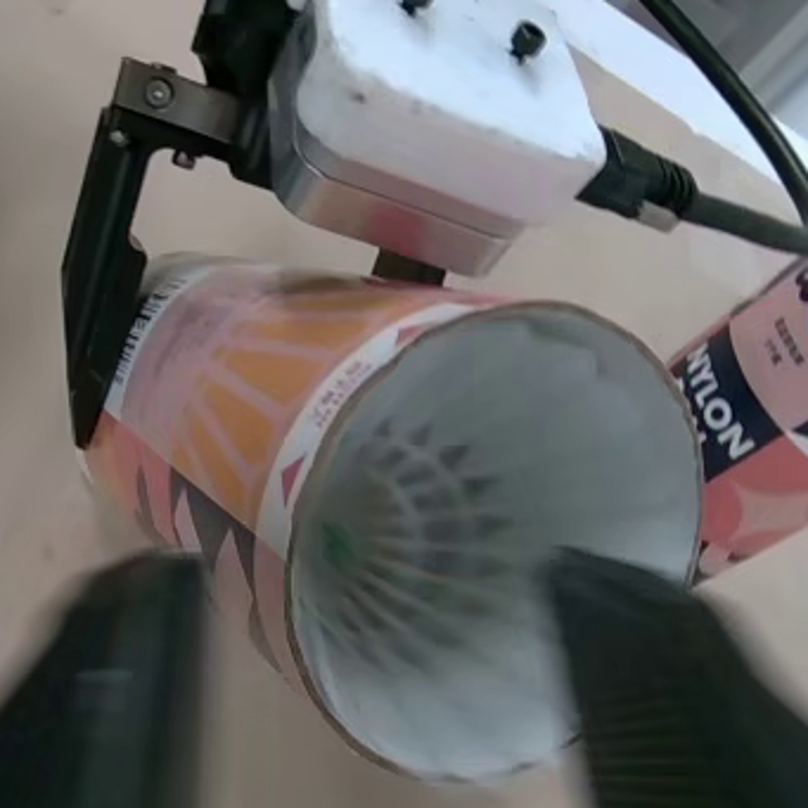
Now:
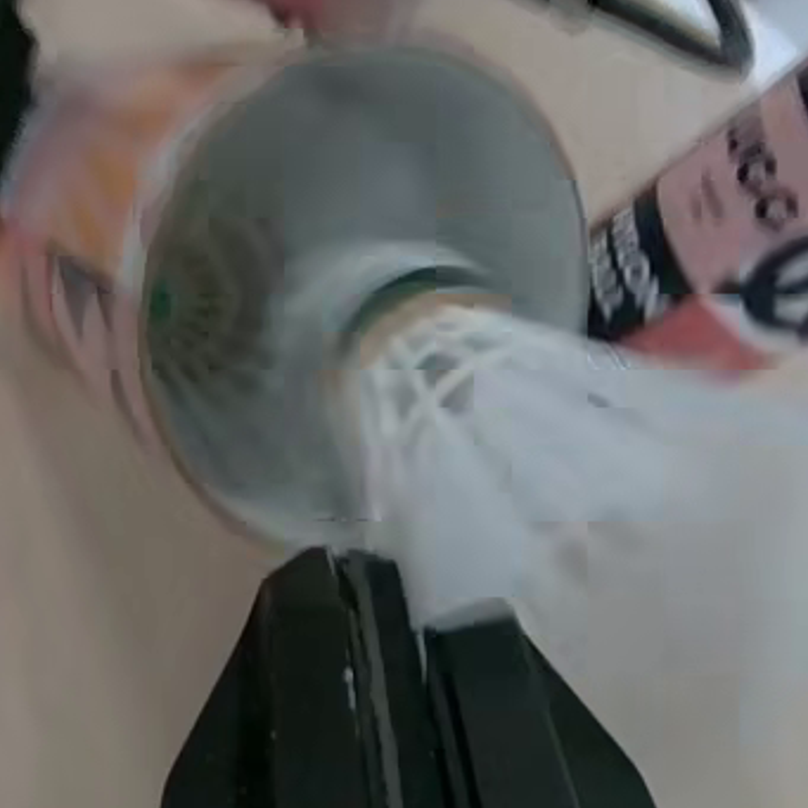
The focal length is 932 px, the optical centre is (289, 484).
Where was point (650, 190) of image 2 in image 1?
[722, 332]
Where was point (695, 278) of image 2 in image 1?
[779, 418]
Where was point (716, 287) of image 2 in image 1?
[802, 427]
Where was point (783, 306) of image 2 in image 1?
out of view
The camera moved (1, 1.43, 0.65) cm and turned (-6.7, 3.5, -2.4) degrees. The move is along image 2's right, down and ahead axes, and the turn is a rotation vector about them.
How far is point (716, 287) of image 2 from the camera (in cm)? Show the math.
Same point in image 1: (802, 427)
Lens distortion: small
Without the rotation = (802, 427) rotated by (6.7, -3.5, 2.4) degrees = (740, 340)
Parallax in y = 340 - 287 = 53 px
Pixels from centre = 340 - 484 = -144 px
Depth = (focal length * move down - pixels from centre * move ahead) / parallax = (932 * 1.43 - (-144) * 0.65) / 53 = (1332.76 - (-93.6)) / 53 = 1426.36 / 53 = 26.9 cm
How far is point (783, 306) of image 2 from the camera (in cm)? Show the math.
Same point in image 1: out of view, so can't triangulate
Estimated depth ≈ 25.9 cm
